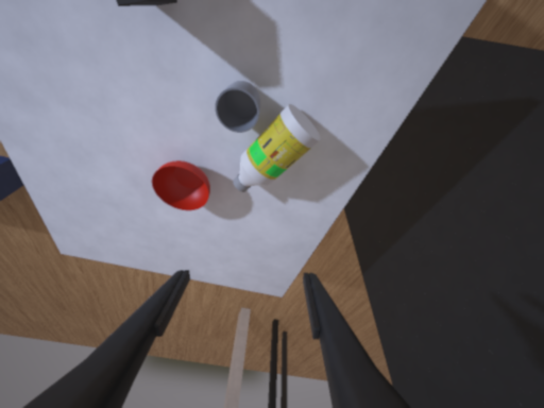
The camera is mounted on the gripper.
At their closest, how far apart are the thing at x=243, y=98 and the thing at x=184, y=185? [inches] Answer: 4
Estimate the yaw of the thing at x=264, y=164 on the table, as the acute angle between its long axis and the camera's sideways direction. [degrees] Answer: 48
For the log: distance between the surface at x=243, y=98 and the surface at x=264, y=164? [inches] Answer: 4
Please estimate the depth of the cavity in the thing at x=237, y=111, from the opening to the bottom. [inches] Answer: 2
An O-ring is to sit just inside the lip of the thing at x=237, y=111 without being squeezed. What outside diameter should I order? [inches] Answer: 2
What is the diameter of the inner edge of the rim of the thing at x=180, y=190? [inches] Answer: 4
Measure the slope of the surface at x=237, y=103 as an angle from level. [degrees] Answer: 0
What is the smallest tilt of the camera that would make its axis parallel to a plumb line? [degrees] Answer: 41
